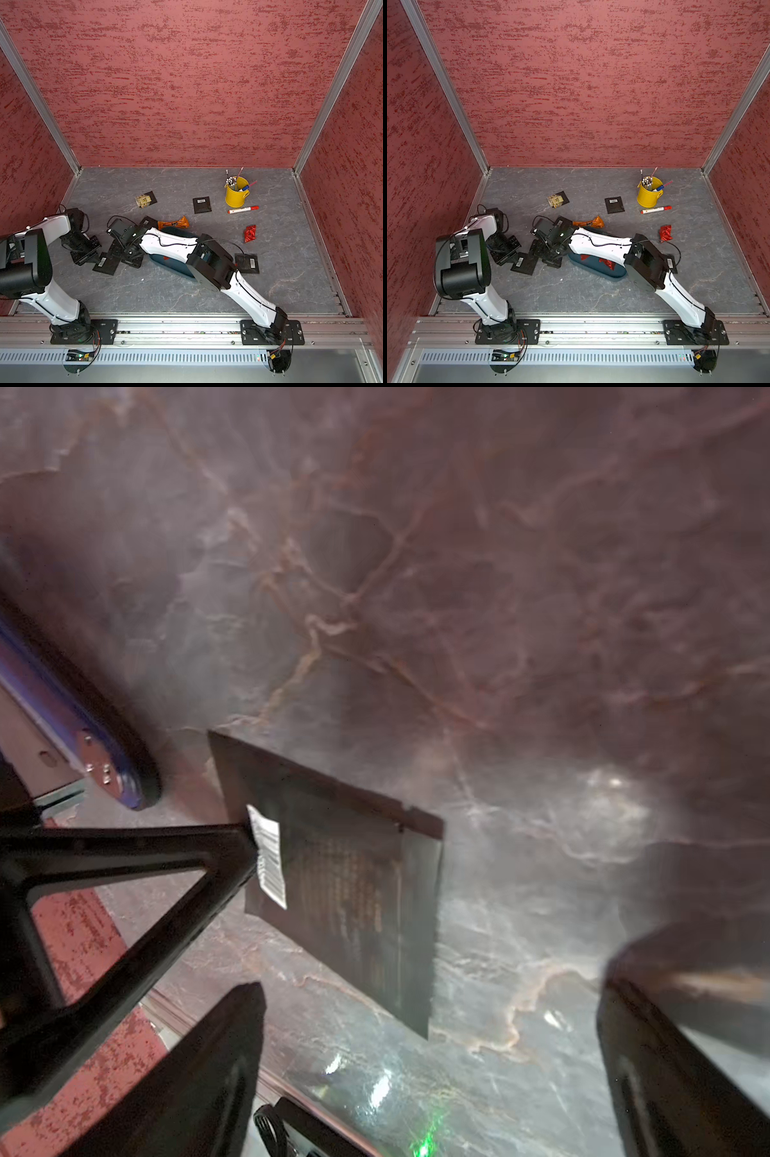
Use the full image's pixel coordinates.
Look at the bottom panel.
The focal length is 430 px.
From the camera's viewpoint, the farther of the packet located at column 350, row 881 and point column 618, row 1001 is the packet located at column 350, row 881.
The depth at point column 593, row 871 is 0.086 m.
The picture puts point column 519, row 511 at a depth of 0.066 m.
